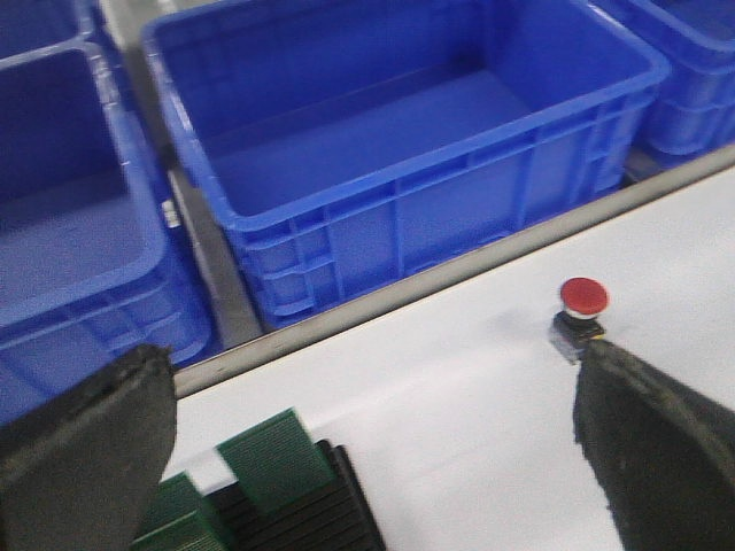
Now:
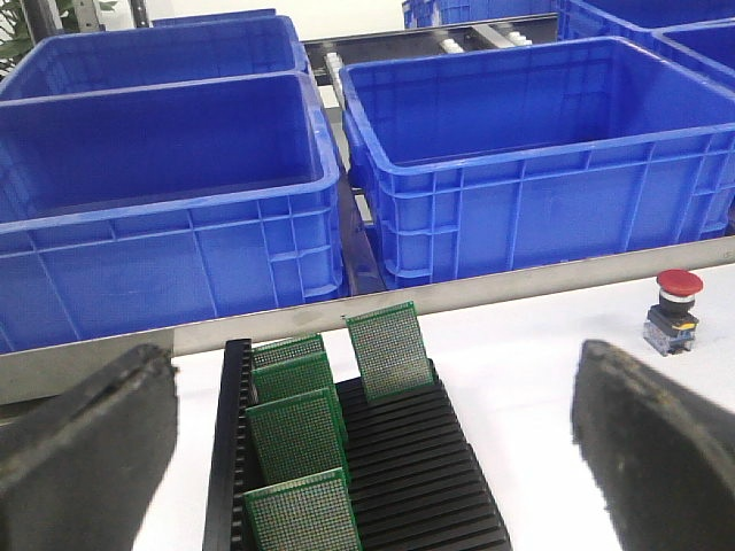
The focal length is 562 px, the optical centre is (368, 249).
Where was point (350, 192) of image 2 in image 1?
hidden
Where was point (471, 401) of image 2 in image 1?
[378, 468]
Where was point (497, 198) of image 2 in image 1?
[373, 216]
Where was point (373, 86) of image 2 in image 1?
[193, 43]
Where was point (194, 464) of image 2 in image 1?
out of view
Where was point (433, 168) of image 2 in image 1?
[288, 212]
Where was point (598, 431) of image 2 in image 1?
on the gripper
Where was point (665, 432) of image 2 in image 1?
on the gripper
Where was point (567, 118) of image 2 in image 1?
[440, 40]
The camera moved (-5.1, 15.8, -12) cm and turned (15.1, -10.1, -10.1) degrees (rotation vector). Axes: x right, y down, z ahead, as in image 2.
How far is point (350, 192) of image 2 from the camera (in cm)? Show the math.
Match in image 1: hidden, so can't triangulate
Depth ≈ 78.8 cm
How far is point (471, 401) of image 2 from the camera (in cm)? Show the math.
Match in image 1: (378, 468)
Lens distortion: small
Corrected for the turn = (378, 468) rotated by (-15.1, 10.1, 10.1) degrees = (428, 675)
Shift in y = 675 - 401 = 274 px
Pixels from centre = 675 - 249 = 426 px
Depth = (focal length * move down - pixels from centre * move ahead) / shift = (562 * 15.8 - 426 * (-12)) / 274 = (8879.6 - (-5112)) / 274 = 13991.6 / 274 = 51.1 cm
